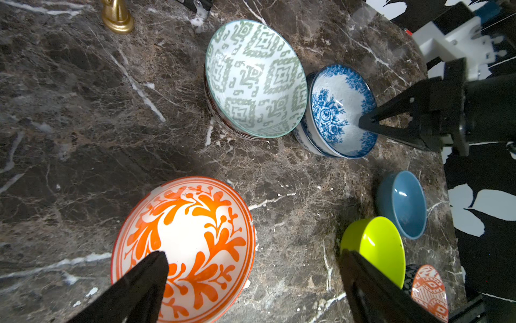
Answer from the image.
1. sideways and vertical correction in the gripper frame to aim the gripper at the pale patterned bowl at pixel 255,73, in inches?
right: 0.1in and up: 2.9in
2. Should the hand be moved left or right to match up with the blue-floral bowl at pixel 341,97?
right
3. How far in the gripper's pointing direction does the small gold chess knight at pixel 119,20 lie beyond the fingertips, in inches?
about 6.6in
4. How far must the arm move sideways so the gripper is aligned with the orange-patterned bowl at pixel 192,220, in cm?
left: 6.5cm
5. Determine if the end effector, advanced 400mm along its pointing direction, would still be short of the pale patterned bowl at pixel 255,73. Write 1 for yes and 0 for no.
0
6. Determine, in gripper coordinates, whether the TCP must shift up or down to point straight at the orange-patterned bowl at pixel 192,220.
down
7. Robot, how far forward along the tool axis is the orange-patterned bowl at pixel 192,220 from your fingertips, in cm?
about 8.2cm
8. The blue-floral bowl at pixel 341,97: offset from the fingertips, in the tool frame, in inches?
right: 5.2in, up: 1.6in and forward: 8.5in
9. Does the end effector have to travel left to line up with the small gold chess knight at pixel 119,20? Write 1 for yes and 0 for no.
1
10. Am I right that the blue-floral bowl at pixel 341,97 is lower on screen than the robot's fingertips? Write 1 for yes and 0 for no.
0
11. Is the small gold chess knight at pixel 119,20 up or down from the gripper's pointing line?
up
